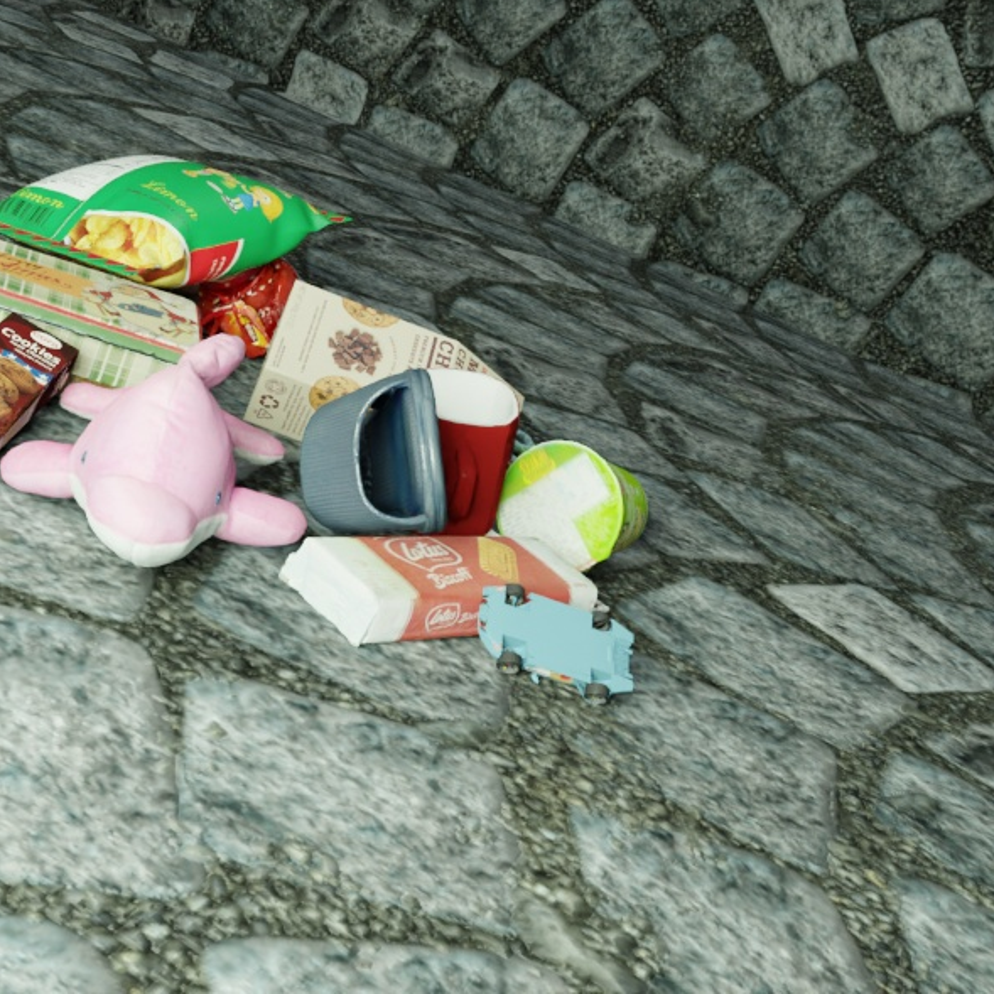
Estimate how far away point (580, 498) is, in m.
1.124
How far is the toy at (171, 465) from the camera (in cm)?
93.6
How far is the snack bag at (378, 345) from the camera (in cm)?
121.1
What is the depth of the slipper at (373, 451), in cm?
99.2
